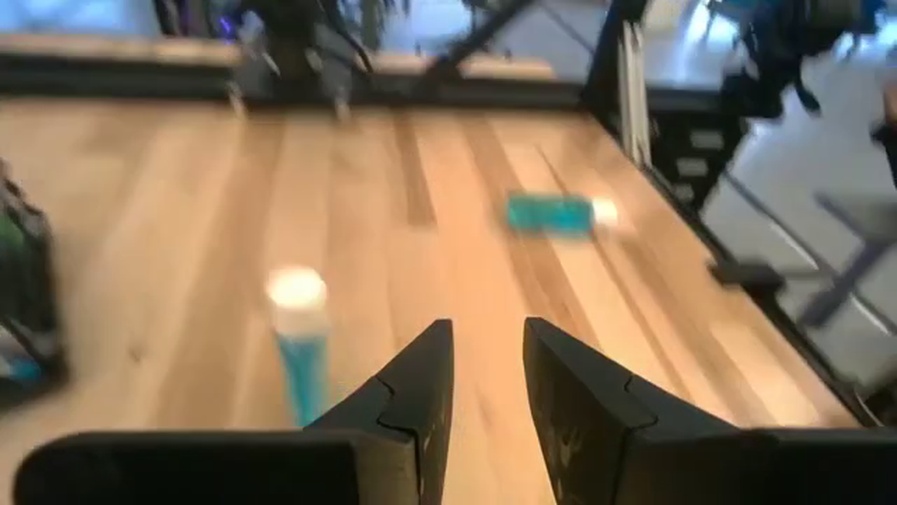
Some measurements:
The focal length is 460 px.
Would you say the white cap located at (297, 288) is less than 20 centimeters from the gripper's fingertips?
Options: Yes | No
Yes
